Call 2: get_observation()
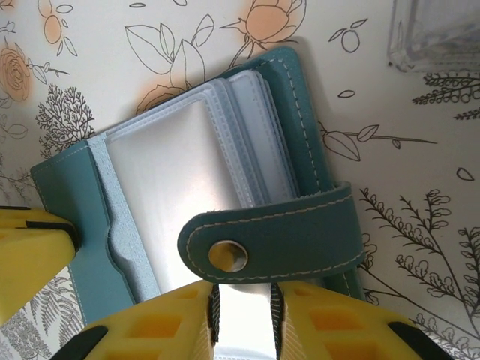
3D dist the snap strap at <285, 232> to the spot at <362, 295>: 4.0 centimetres
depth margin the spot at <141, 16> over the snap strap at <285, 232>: 3.4 centimetres
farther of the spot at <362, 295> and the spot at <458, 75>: The spot at <362, 295>
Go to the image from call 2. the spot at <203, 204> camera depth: 9.9 centimetres
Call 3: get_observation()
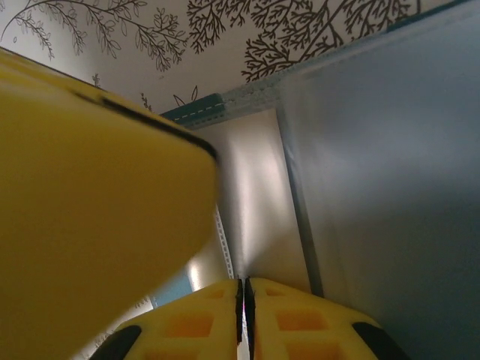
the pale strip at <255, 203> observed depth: 8.6 centimetres
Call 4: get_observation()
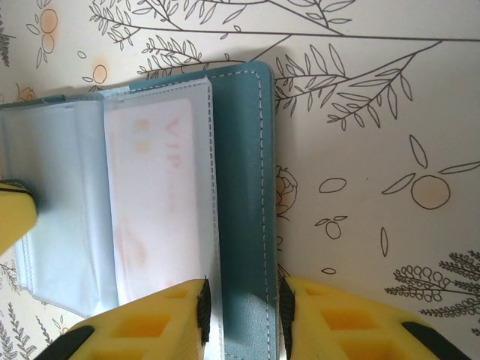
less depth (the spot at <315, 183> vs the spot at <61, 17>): The spot at <315, 183>
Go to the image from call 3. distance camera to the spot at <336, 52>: 6.7 centimetres
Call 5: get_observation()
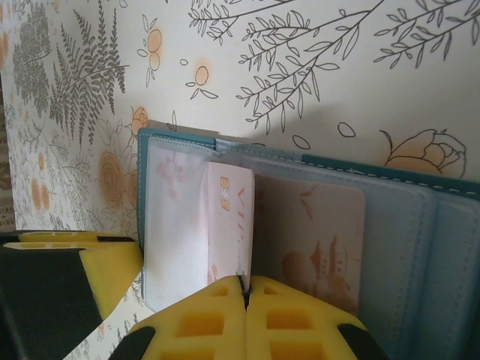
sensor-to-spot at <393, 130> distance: 7.7 centimetres
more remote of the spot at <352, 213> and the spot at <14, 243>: The spot at <14, 243>
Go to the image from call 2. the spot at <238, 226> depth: 7.1 centimetres
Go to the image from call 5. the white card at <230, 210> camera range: 10.1 centimetres
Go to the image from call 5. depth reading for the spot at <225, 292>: 8.0 centimetres
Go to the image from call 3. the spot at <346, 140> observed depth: 6.8 centimetres
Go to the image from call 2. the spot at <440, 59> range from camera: 7.0 centimetres
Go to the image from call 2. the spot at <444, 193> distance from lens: 7.6 centimetres
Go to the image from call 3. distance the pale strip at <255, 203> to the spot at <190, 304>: 3.2 centimetres
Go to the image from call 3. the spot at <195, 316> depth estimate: 7.0 centimetres
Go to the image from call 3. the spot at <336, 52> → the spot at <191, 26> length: 4.5 centimetres
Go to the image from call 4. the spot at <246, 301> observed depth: 9.7 centimetres
